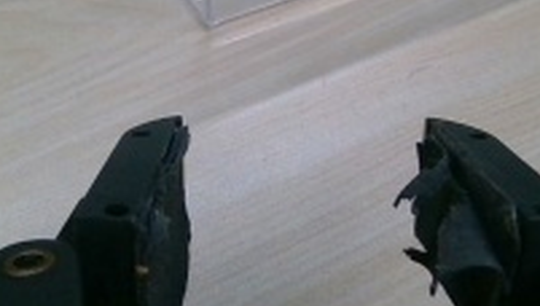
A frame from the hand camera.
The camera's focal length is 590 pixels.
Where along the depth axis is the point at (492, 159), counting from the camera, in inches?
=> 3.4 in
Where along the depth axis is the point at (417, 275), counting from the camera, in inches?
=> 6.0 in
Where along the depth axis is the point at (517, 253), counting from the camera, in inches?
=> 2.9 in
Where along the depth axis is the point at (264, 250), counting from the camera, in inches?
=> 6.0 in
